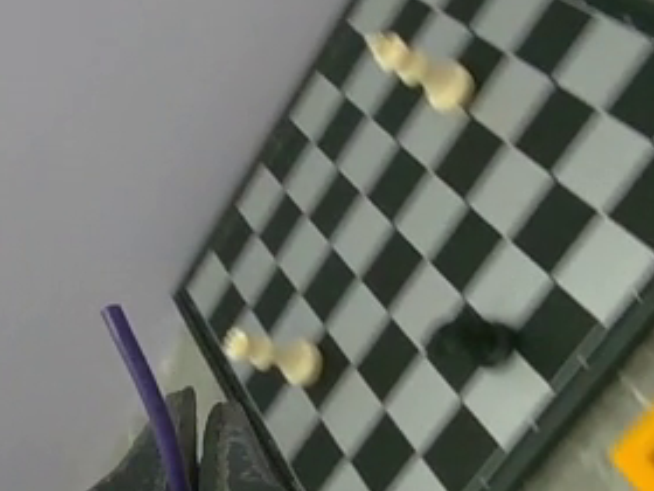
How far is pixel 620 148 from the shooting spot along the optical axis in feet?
1.365

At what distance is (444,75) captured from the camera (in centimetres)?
49.3

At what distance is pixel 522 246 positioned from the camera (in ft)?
1.442

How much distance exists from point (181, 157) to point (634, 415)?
1.133 ft

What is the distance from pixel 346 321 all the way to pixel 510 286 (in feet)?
0.363

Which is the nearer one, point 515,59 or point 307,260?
point 515,59

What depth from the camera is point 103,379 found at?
68.0 centimetres

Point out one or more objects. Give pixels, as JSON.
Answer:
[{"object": "thin bluish-purple cable", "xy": [138, 375]}]

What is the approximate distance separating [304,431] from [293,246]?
0.119 metres

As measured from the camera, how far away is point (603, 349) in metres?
0.392

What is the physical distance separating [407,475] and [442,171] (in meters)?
0.159

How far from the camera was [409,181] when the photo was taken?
51.0 cm

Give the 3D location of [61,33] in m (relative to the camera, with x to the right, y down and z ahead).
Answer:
(-0.159, -0.126, 0.542)

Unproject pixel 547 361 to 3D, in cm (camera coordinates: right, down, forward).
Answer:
(9.6, 5.1, 41.0)

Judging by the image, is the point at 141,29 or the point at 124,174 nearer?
the point at 141,29

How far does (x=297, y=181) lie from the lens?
590mm

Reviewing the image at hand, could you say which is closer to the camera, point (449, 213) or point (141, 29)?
point (449, 213)

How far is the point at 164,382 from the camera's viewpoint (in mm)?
679
